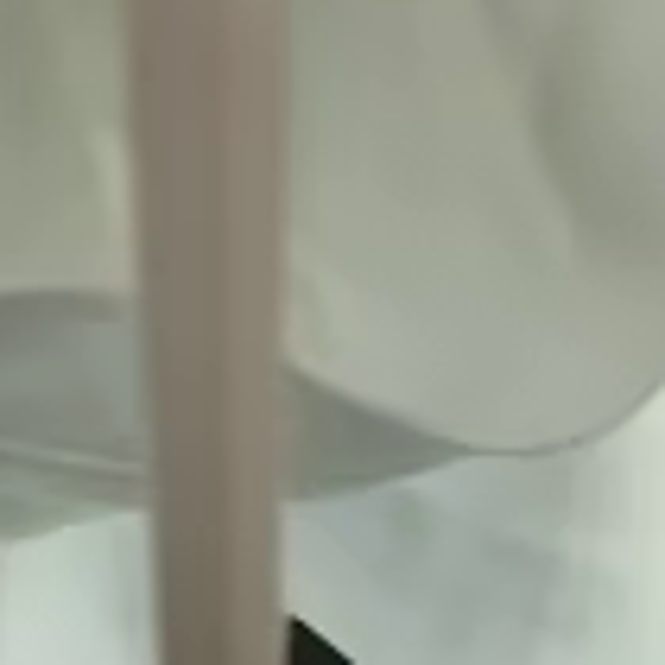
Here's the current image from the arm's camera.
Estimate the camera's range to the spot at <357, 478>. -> The spot at <357, 478> sits about 11.3 in away.
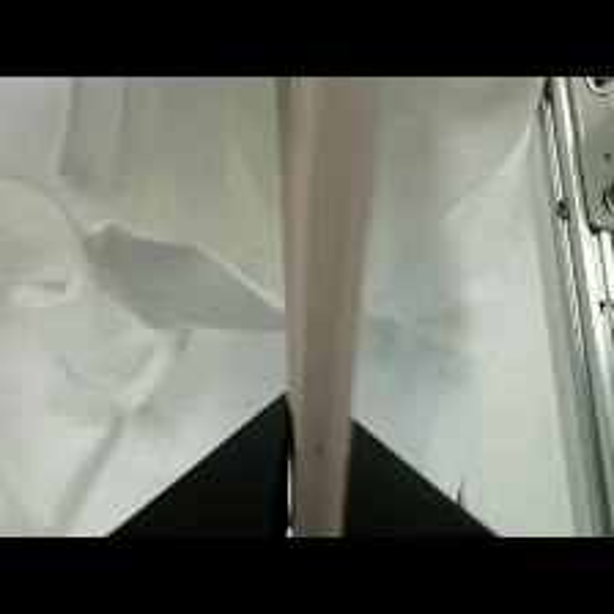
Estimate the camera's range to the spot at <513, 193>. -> The spot at <513, 193> sits about 13.2 in away.
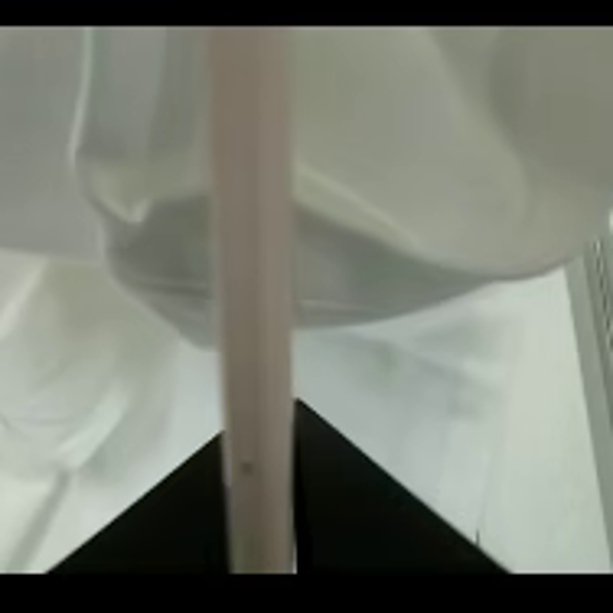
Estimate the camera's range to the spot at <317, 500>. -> The spot at <317, 500> sits about 3.2 in away.
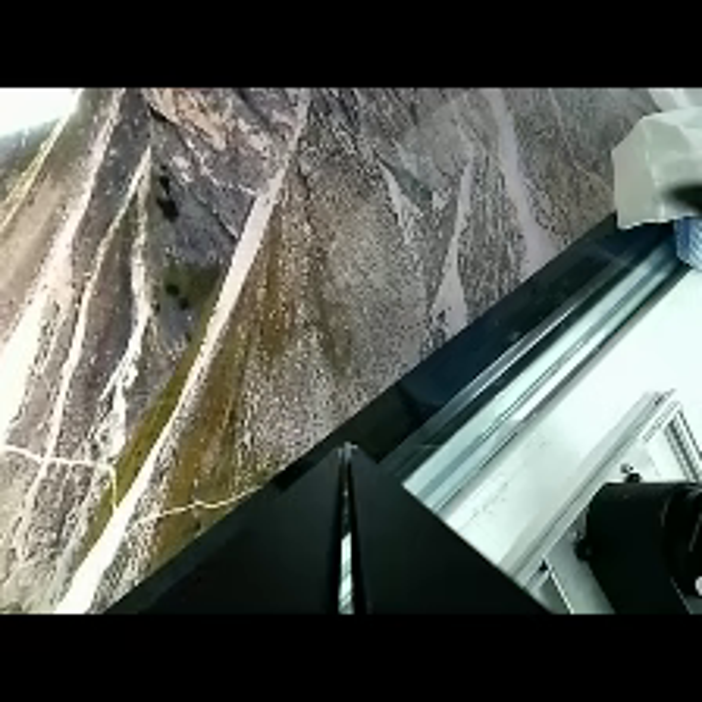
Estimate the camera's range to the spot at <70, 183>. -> The spot at <70, 183> sits about 15.7 in away.
